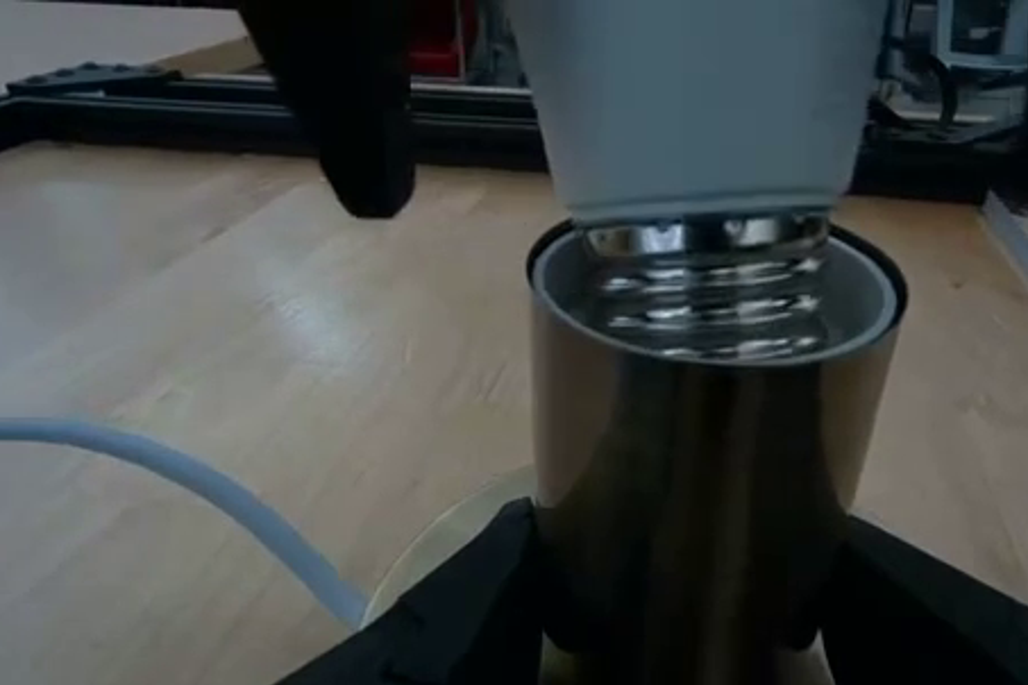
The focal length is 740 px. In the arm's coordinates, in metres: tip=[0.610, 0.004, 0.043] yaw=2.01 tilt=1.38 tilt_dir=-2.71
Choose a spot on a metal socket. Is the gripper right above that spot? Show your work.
Metal socket: pixel (706, 454)
Where the gripper would land: (668, 681)
Gap right in the image ≈ -0.002 m
Gap up in the image ≈ -0.026 m (as if seen from straight overhead; perspective puts the point's pixel above the landing spot)
Image right, in the arm's axes = (cos(yaw), sin(yaw)) = (cos(2.01), sin(2.01)) = (-0.425, 0.905)
Image up, in the arm's axes = (-sin(yaw), cos(yaw)) = (-0.905, -0.425)
Move = gap right × image right + gap up × image up = -0.002 × (-0.425, 0.905) + (-0.026) × (-0.905, -0.425) = (0.024, 0.009) m
Goal = tip + move = (0.610, 0.004) + (0.024, 0.009) = (0.634, 0.013) m
Distance to move = √(0.024² + 0.009²) = 0.026 m
Lined up (within 0.02 m)? 0.026 ≥ 0.02, so no
